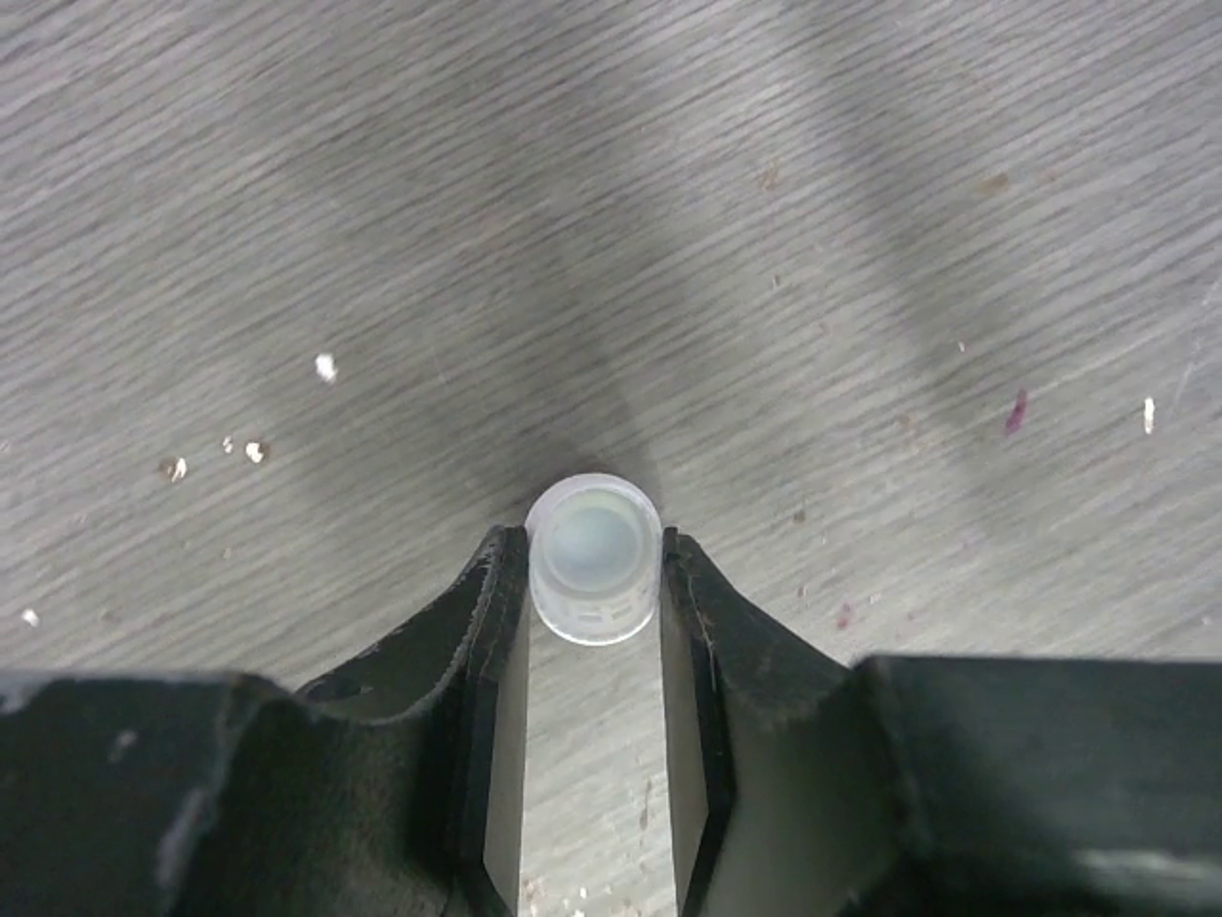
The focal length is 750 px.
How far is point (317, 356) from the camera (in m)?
0.145
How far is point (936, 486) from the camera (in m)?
0.173
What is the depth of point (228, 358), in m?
0.142
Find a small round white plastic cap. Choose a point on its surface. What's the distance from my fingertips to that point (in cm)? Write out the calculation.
Where the fingertips would meet: at (596, 554), depth ≈ 14.9 cm
Small round white plastic cap: at (596, 526), depth ≈ 15.0 cm
Forward = object depth - fingertip depth = 15.0 - 14.9 = 0.1 cm
Right of the fingertips ≈ 0.0 cm
Down from the fingertips ≈ -0.6 cm
Total distance = √(forward² + right² + down²) = √(0.1² + 0.0² + (-0.6)²) = 0.6 cm
